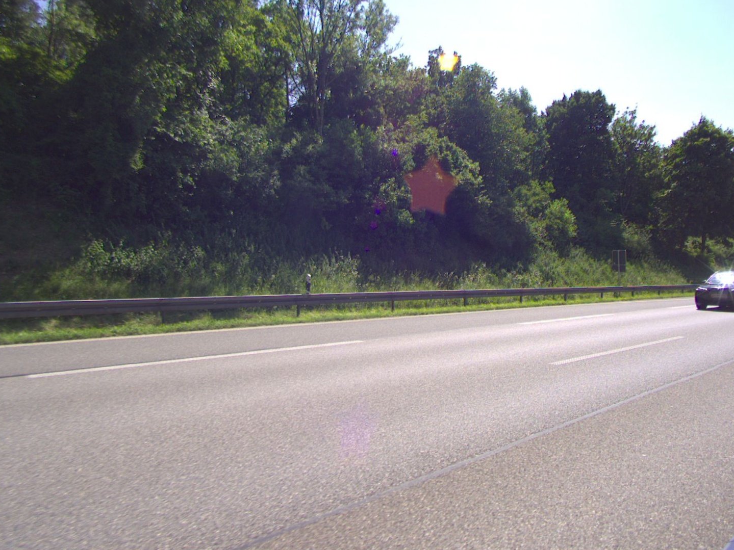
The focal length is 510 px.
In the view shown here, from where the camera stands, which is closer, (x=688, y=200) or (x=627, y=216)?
(x=688, y=200)

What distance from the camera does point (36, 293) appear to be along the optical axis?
13.3 metres

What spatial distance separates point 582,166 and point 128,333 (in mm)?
45624

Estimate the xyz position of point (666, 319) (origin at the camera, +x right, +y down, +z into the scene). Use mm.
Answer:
(9356, 1343, 16034)

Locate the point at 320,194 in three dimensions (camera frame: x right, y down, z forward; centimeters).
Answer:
(-212, -347, 2279)

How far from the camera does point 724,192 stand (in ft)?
161

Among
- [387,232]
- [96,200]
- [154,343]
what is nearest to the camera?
[154,343]

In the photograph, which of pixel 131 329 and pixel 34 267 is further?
pixel 34 267

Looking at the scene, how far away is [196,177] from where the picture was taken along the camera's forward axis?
19758 mm

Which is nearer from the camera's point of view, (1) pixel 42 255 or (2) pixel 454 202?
(1) pixel 42 255

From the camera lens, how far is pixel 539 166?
52.6 meters

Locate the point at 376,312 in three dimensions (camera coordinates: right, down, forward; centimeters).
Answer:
(31, 118, 1635)

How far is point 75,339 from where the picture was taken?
34.4 feet

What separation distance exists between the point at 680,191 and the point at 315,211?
40.5 m

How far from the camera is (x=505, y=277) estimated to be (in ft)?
92.5

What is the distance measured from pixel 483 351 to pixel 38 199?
52.7ft

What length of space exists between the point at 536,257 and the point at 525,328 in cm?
2306

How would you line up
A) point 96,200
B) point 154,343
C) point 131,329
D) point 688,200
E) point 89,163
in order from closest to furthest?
point 154,343, point 131,329, point 89,163, point 96,200, point 688,200

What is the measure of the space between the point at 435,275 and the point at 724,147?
4060 centimetres

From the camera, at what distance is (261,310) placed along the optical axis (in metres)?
17.2

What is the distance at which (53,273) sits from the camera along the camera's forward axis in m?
14.3

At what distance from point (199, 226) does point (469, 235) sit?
62.5ft

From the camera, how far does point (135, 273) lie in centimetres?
1588
